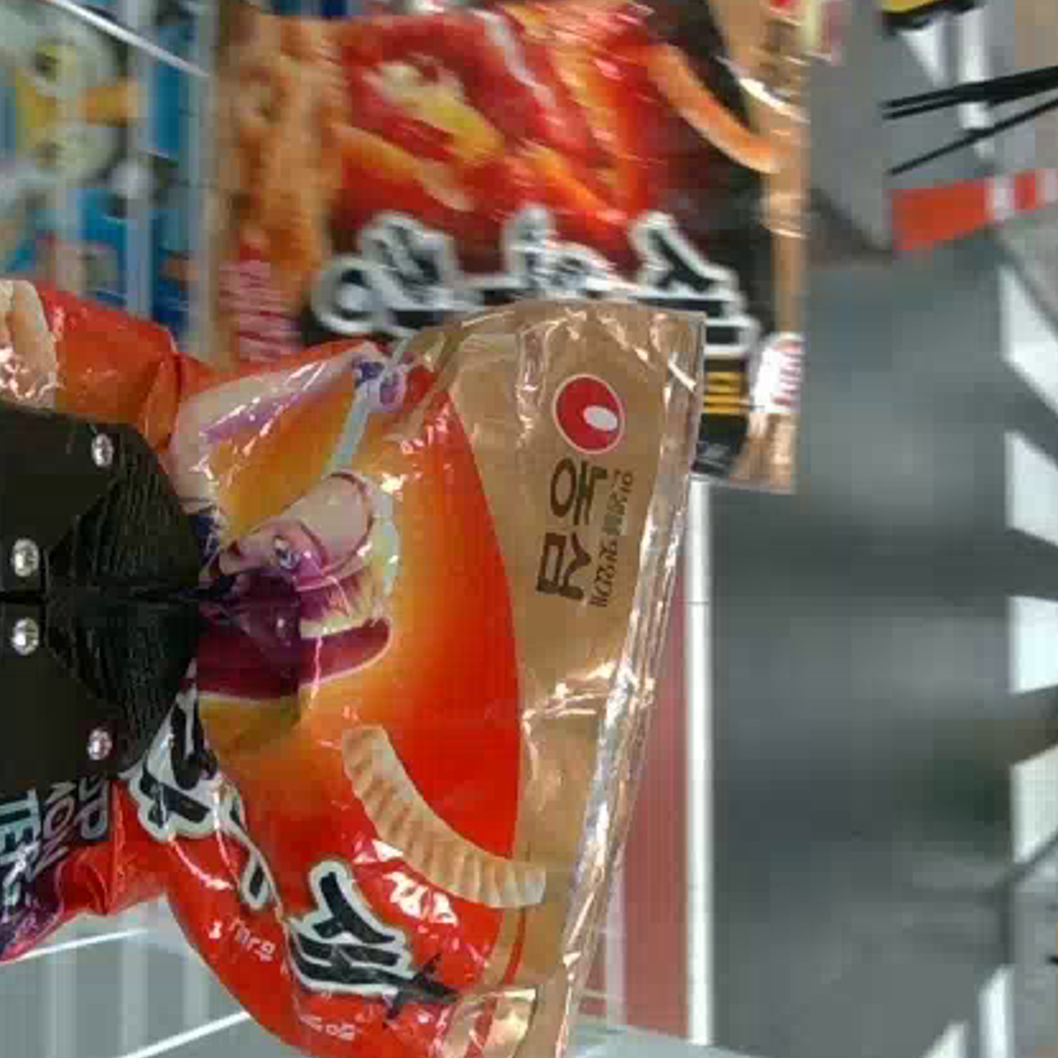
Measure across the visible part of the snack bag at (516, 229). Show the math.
Actual span ≈ 19.4 cm
Opposite edges: (209, 215), (800, 243)
Span in pixels = √((800 − 209)² + (243 − 215)²) = 592 px
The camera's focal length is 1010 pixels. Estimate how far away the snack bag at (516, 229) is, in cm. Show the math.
Depth = focal length × actual span / span in pixels = 1010 × 19.4 / 592 = 33.1 cm
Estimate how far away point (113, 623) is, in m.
0.14
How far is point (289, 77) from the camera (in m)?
0.32
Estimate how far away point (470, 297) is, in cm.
30.9
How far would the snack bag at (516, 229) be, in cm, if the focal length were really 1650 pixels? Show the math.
Depth = focal length × actual span / span in pixels = 1650 × 19.4 / 592 = 54.1 cm
